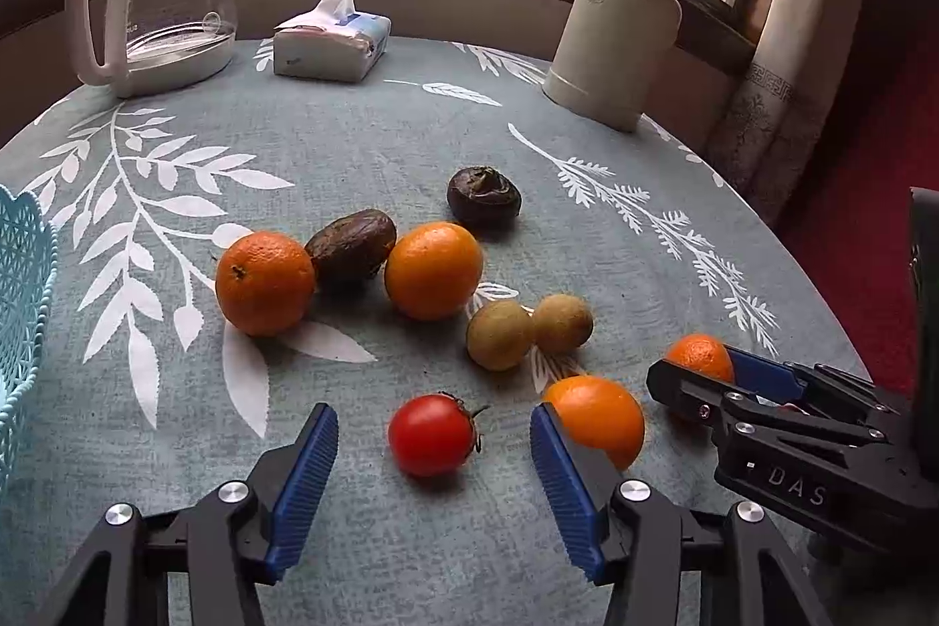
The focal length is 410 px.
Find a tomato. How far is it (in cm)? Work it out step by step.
Pixel: (432, 435)
Edge pixels: (387, 429), (481, 443)
Size in the image = √((481 - 387)² + (443 - 429)²) = 95 px
Physical size ≈ 3.0 cm
Distance = focal length · physical size / size in the image = 410 · 3.0 / 95 = 12.9 cm
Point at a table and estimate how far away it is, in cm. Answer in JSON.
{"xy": [368, 606], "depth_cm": 9.6}
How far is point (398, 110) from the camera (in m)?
0.298
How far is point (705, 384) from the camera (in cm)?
13.6
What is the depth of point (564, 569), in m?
0.111
